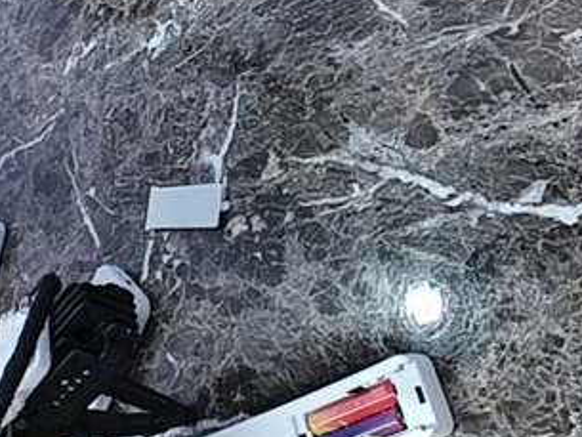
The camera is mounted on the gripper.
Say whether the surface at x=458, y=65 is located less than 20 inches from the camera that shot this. Yep.
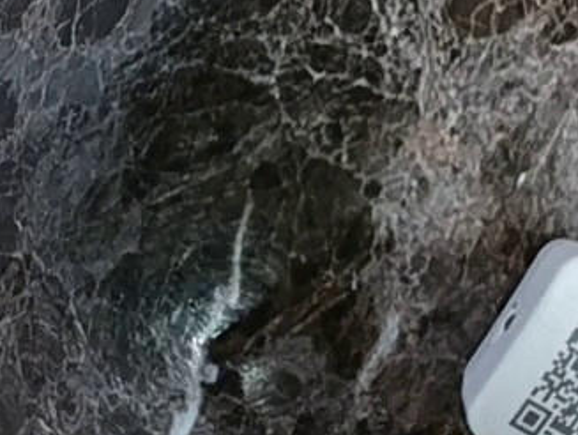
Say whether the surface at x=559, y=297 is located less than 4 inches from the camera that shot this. Yep.
